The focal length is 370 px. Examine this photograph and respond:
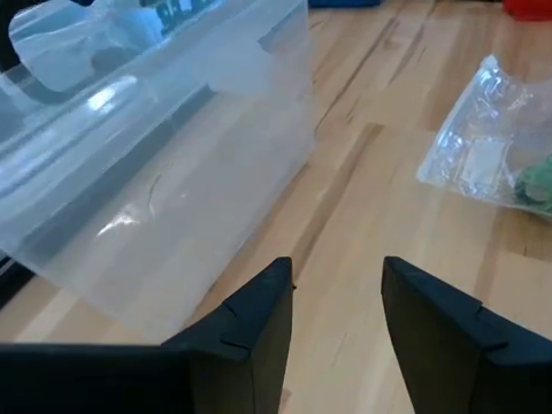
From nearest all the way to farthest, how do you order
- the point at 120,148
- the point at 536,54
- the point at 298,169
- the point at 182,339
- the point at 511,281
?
the point at 182,339, the point at 120,148, the point at 511,281, the point at 298,169, the point at 536,54

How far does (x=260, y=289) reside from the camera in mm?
82

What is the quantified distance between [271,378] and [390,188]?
0.247m

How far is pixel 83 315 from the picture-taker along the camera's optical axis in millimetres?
269

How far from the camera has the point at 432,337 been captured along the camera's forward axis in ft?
0.227

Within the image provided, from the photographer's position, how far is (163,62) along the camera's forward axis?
0.157m

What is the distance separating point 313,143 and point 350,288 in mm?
147

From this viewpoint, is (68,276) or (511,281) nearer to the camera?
(68,276)

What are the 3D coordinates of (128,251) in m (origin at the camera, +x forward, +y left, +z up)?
(0.186, 0.073, -0.022)

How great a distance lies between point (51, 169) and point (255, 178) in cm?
14.9

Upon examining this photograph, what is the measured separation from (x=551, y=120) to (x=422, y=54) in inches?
6.38

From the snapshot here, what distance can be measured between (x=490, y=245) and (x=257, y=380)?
238 millimetres

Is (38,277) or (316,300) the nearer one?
(316,300)

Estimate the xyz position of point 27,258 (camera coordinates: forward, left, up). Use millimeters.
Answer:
(140, 92, -19)

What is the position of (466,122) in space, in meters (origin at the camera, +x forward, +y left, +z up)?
(0.327, -0.172, 0.076)

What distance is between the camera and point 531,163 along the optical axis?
11.18 inches

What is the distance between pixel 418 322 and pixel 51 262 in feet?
0.463

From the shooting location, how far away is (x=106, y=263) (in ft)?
0.584

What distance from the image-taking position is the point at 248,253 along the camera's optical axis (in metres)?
0.280

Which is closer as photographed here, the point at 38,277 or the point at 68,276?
the point at 68,276

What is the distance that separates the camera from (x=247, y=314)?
0.070m

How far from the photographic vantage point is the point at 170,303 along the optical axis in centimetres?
23.5

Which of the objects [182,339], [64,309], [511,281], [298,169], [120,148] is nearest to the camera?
[182,339]
